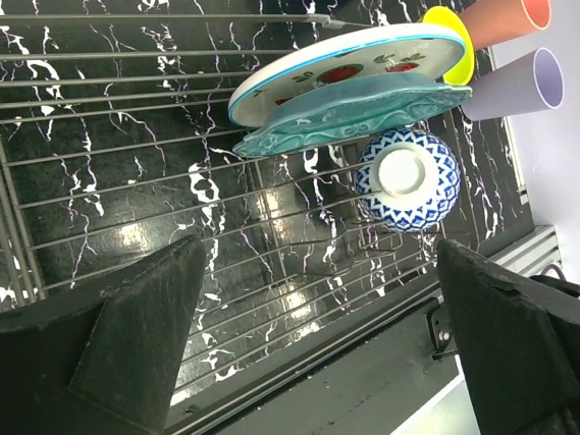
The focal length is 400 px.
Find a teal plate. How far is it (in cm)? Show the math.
Pixel: (304, 116)
Opposite edges: (246, 135), (448, 84)
Span in the image = √((448 − 246)² + (135 − 84)²) = 208 px
True span ≈ 14.8 cm
Depth = focal length × true span / span in the image = 400 × 14.8 / 208 = 28.5 cm
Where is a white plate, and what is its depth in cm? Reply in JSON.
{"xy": [429, 50], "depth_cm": 32.8}
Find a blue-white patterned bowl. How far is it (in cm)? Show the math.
Pixel: (413, 172)
Opposite edges: (371, 143), (443, 215)
Span in the image = √((443 − 371)² + (215 − 143)²) = 102 px
True span ≈ 10.5 cm
Depth = focal length × true span / span in the image = 400 × 10.5 / 102 = 41.2 cm
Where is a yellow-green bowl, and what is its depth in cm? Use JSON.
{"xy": [442, 16], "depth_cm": 54.3}
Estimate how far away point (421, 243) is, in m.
0.551
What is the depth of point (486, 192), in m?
0.658
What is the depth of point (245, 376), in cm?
38.4
